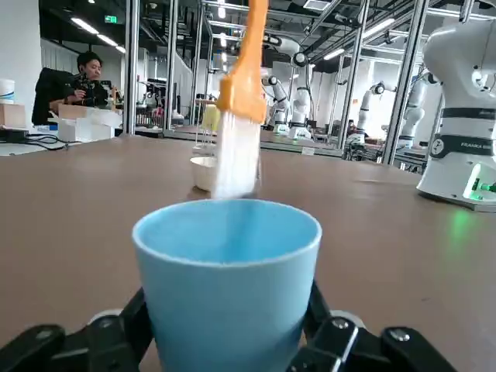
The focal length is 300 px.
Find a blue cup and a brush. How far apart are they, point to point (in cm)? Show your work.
Blue cup: at (228, 265), depth ≈ 9.2 cm
Brush: at (242, 105), depth ≈ 15.1 cm
Gap across the image ≈ 6.6 cm
Depth gap = 15.1 − 9.2 = 5.9 cm
Straight-line distance = √(gap across the image² + depth gap²) = √(6.6² + 5.9²) = 8.9 cm
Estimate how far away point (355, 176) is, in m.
0.899
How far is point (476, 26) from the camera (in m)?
0.610
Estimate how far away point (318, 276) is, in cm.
27.1
